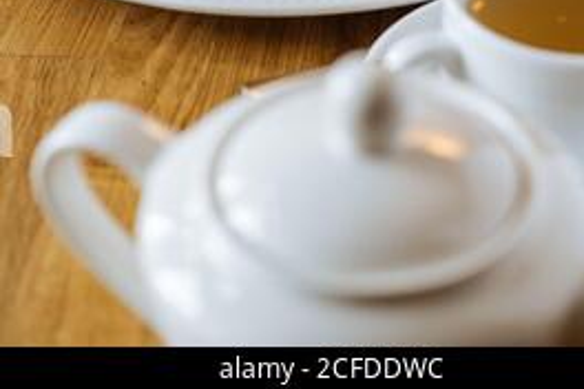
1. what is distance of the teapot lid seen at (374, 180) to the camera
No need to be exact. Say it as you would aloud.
fifty-six centimetres
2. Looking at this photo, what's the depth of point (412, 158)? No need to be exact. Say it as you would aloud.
fifty-six centimetres
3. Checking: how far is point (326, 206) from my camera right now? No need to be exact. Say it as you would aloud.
fifty-five centimetres
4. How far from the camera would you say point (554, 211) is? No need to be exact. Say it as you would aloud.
fifty-seven centimetres
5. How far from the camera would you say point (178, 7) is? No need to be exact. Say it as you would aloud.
seventy-seven centimetres
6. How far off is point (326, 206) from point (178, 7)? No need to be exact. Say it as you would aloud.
twenty-two centimetres
